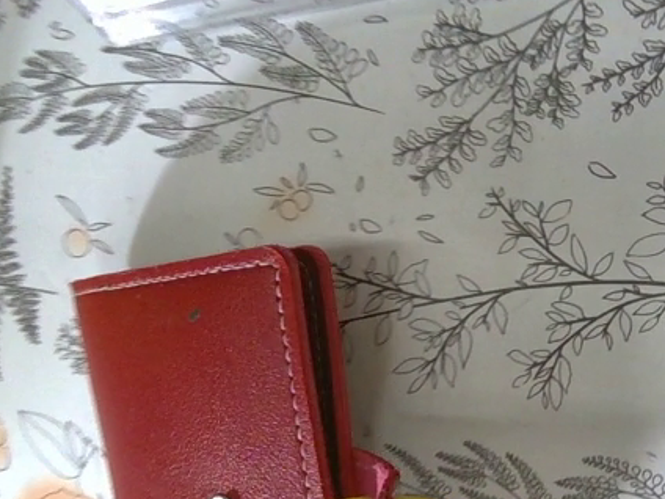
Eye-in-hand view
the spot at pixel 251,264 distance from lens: 0.121 m
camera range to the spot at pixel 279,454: 0.119 m
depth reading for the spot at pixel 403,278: 0.138 m
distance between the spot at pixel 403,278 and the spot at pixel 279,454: 0.047 m
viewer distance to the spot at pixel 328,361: 0.127 m
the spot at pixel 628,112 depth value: 0.120 m
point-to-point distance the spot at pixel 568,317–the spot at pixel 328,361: 0.051 m
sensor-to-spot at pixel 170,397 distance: 0.132 m
